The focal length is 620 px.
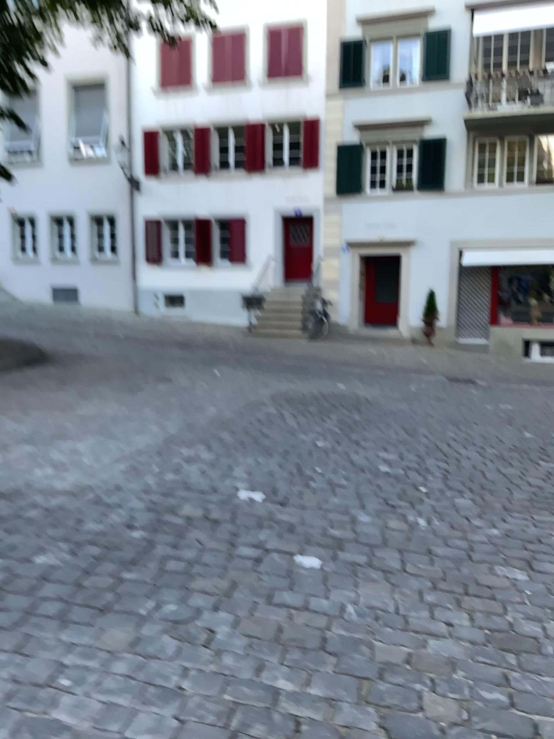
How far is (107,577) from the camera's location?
2623 mm

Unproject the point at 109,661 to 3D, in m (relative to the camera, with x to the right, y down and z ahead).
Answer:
(-0.55, 0.99, 2.05)

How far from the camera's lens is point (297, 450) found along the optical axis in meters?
4.95

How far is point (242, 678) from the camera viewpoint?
201 cm

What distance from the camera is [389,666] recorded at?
2.13 meters

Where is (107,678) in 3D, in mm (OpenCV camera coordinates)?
(-533, 1000, 1956)

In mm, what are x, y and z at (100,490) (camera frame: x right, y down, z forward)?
(-1034, 765, 3666)

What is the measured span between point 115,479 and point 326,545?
1506 millimetres

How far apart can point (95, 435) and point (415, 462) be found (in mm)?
2511

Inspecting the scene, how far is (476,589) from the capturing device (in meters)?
2.74

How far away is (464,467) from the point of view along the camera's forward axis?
4.68 meters

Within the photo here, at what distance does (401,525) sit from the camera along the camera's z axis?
343 cm

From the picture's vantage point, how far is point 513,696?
201cm

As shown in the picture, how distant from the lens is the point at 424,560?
9.84 ft

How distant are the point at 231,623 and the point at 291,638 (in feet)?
0.77

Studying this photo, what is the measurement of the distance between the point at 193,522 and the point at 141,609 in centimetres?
91

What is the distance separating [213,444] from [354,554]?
211 centimetres
